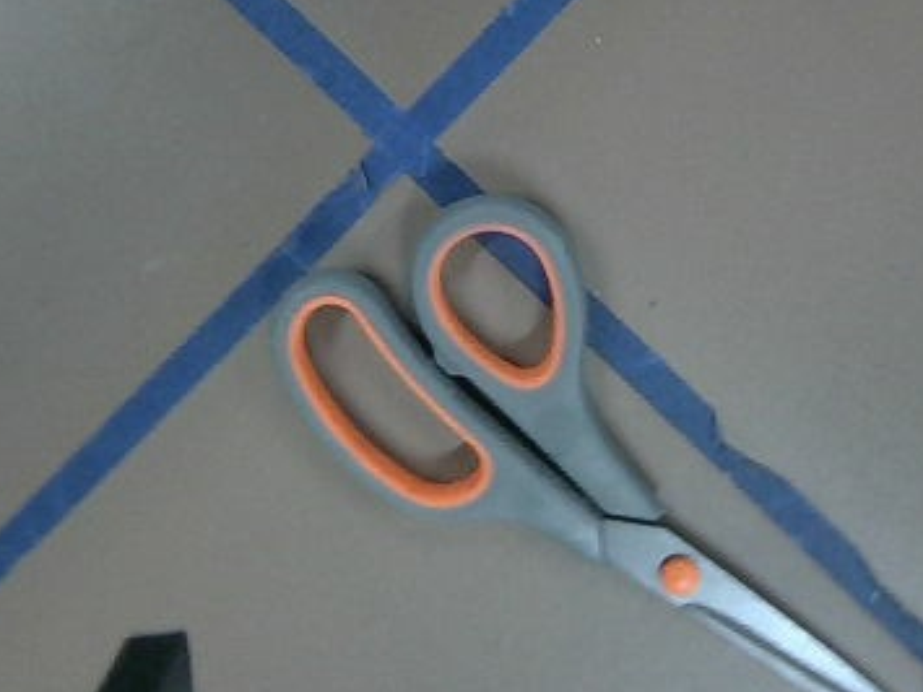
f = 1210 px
What forward advance puts the fingertips level with the scissors at (547, 466)? Tell me briefly.
14.1 cm along the approach axis.
Is the gripper's aim off the scissors at (547, 466) by no more than 0.9 cm? Reply YES or NO.
NO
